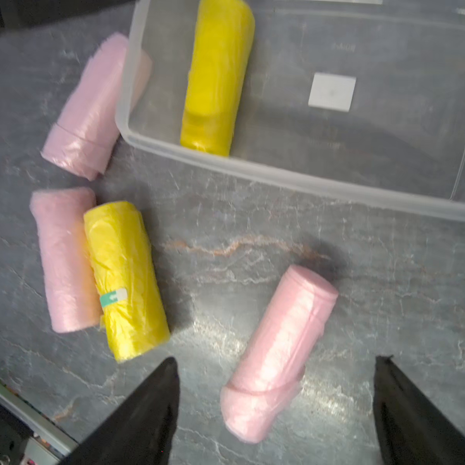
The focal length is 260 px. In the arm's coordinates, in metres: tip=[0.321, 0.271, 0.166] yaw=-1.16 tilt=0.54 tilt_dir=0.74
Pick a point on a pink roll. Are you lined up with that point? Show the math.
Pink roll: pixel (262, 388)
Going straight down, the gripper lands at: (301, 303)
Error right in the image ~ -0.030 m
Error up in the image ~ -0.063 m
Image right, in the arm's axes = (cos(yaw), sin(yaw)) = (cos(-1.16), sin(-1.16)) = (0.399, -0.917)
Image up, in the arm's axes = (-sin(yaw), cos(yaw)) = (0.917, 0.399)
Move = error right * image right + error up * image up = -0.030 * (0.399, -0.917) + (-0.063) * (0.917, 0.399) = (-0.070, 0.002) m
New position = tip + move = (0.321, 0.271) + (-0.070, 0.002) = (0.251, 0.273) m
Distance to move = sqrt((-0.070)**2 + 0.002**2) = 0.070 m
Lined up (within 0.02 m)? 0.070 >= 0.02, so no
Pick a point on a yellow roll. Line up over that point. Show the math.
Yellow roll: pixel (136, 323)
Going straight down, the gripper lands at: (301, 303)
Error right in the image ~ -0.152 m
Error up in the image ~ -0.025 m
Image right, in the arm's axes = (cos(yaw), sin(yaw)) = (cos(-1.16), sin(-1.16)) = (0.399, -0.917)
Image up, in the arm's axes = (-sin(yaw), cos(yaw)) = (0.917, 0.399)
Move = error right * image right + error up * image up = -0.152 * (0.399, -0.917) + (-0.025) * (0.917, 0.399) = (-0.084, 0.129) m
New position = tip + move = (0.321, 0.271) + (-0.084, 0.129) = (0.237, 0.400) m
Distance to move = sqrt((-0.084)**2 + 0.129**2) = 0.154 m
Lined up before the move (within 0.02 m)? 0.154 >= 0.02, so no
